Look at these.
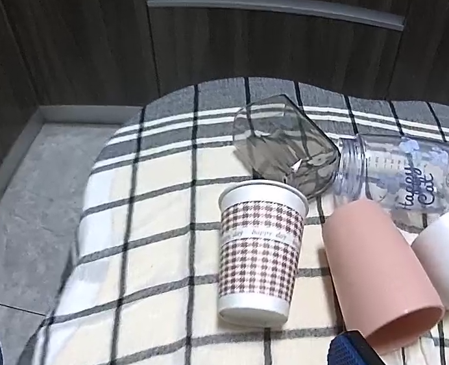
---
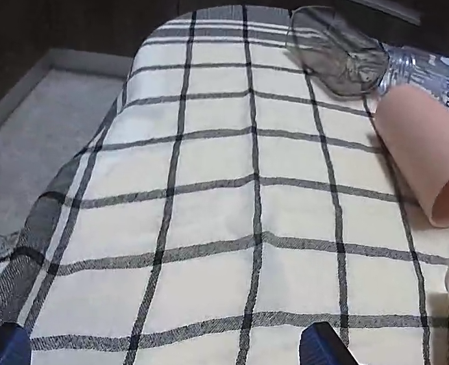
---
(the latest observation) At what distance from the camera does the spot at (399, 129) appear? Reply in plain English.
Roughly 11.6in from the viewpoint.
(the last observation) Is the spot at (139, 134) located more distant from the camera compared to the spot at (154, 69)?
No
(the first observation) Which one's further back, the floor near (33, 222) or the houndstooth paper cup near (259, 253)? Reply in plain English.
Looks like the floor.
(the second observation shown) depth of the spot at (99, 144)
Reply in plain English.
I'd say 10.9in.
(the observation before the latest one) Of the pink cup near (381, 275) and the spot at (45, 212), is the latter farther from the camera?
Yes
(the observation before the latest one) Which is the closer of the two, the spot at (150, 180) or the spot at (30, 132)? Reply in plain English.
Closer: the spot at (150, 180)
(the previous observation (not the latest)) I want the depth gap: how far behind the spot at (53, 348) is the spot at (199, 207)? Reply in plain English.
3.8in.
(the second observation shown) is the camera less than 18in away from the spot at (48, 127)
No
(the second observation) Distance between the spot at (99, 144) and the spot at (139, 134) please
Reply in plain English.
They're about 1.2in apart.
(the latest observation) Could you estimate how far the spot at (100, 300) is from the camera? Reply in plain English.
The camera is 7.6in from the spot at (100, 300).
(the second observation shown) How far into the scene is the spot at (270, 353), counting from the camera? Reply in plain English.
The spot at (270, 353) sits about 7.6in away.
